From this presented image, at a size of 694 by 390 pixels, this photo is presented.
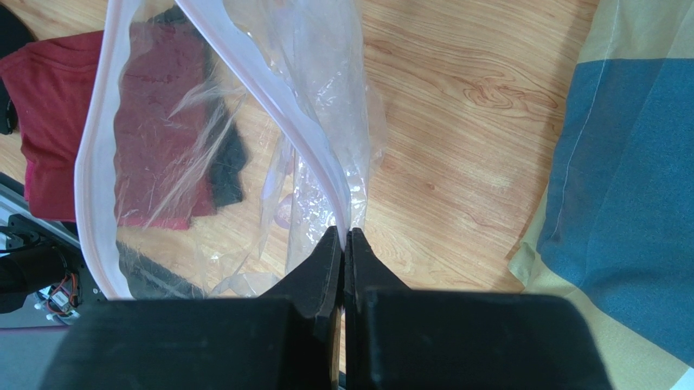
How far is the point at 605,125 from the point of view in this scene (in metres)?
0.235

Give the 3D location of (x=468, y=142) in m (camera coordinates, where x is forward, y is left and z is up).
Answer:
(0.341, -0.123, 0.050)

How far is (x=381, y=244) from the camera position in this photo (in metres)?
0.388

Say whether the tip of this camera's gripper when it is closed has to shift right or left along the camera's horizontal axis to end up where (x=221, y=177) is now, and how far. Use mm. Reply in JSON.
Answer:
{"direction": "left", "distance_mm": 146}

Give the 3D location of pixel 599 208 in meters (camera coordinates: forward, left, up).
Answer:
(0.234, -0.174, -0.010)

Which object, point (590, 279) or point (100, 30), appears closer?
point (590, 279)

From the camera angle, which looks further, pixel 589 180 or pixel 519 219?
pixel 519 219

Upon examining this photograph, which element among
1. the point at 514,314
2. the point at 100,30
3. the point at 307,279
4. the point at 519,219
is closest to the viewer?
the point at 514,314

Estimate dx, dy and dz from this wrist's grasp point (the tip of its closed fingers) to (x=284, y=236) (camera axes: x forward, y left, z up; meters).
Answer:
(0.278, 0.070, -0.035)

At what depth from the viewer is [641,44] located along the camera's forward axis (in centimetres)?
21.9

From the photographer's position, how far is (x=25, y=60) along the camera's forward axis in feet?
1.355

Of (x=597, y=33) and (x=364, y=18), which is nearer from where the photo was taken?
(x=597, y=33)

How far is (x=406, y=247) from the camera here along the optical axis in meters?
0.380

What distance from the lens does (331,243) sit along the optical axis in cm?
12.0

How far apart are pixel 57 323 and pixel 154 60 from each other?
0.473m

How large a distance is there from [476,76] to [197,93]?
0.305 meters

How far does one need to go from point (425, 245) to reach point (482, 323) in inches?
13.88

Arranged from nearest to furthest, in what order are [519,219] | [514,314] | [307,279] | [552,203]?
[514,314], [307,279], [552,203], [519,219]

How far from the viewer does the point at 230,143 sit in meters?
0.413

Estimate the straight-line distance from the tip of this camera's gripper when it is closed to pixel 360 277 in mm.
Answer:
61

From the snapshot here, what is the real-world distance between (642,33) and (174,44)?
1.401 ft

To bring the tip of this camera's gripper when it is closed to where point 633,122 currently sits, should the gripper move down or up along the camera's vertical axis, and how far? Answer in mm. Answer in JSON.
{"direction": "up", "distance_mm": 61}

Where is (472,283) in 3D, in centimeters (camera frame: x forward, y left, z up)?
(36.8, -13.7, -9.4)

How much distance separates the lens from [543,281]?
11.09 inches

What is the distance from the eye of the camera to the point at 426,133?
35.0cm

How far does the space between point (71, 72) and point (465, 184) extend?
466mm

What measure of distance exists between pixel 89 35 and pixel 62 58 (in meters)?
0.045
